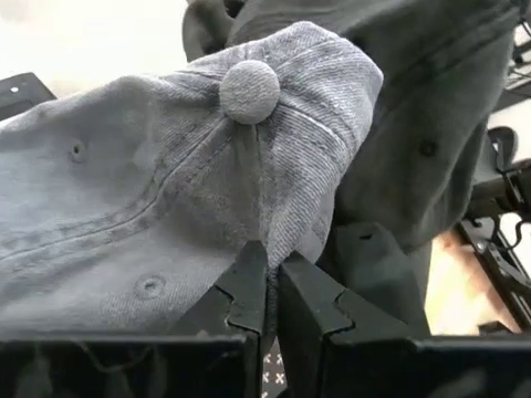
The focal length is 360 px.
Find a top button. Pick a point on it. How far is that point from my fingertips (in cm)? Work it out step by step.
Where the fingertips would meet: pixel (266, 264), depth ≈ 11.0 cm
Top button: pixel (249, 88), depth ≈ 10.8 cm
Forward = object depth - fingertip depth = 10.8 - 11.0 = -0.2 cm
Right of the fingertips ≈ -0.5 cm
Down from the fingertips ≈ -5.3 cm
Straight-line distance = √(forward² + right² + down²) = √((-0.2)² + (-0.5)² + (-5.3)²) = 5.3 cm
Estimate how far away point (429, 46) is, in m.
0.17
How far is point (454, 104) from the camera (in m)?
0.17
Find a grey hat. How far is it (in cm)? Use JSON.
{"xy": [70, 227], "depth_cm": 12.9}
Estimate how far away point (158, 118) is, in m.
0.13
